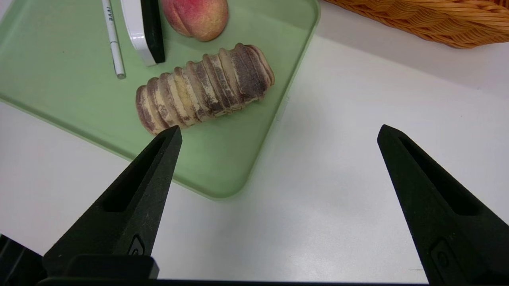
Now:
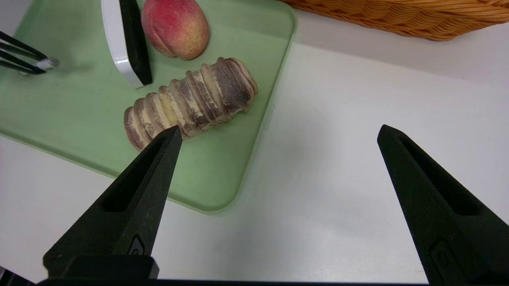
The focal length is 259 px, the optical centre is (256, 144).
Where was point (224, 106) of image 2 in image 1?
[240, 95]
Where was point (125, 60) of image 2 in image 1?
[140, 36]
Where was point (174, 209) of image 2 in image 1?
[183, 194]
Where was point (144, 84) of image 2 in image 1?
[156, 62]
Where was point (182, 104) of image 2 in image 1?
[198, 89]
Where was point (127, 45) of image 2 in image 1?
[143, 21]
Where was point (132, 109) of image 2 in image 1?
[144, 88]
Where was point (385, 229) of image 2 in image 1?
[386, 229]
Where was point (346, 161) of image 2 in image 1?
[356, 160]
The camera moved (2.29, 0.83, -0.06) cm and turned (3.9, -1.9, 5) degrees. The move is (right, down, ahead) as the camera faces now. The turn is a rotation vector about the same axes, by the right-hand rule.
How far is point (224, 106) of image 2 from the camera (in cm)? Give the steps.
Match in image 1: (240, 95)
Lens distortion: small
Corrected for the turn = (240, 95) rotated by (-3.9, 1.9, -5) degrees = (245, 114)
Parallax in x = 245 - 224 = 21 px
Pixels from centre = 245 - 256 = -11 px
Depth = (focal length × move right - pixels from centre × move ahead) / parallax = (259 × 2.29 - (-11) × (-0.06)) / 21 = (593.11 - 0.66) / 21 = 592.45 / 21 = 28.2 cm
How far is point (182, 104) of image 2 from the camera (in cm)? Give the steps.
Match in image 1: (198, 89)
Lens distortion: small
Corrected for the turn = (198, 89) rotated by (-3.9, 1.9, -5) degrees = (204, 112)
Parallax in x = 204 - 182 = 22 px
Pixels from centre = 204 - 256 = -52 px
Depth = (focal length × move right - pixels from centre × move ahead) / parallax = (259 × 2.29 - (-52) × (-0.06)) / 22 = (593.11 - 3.12) / 22 = 589.99 / 22 = 26.8 cm
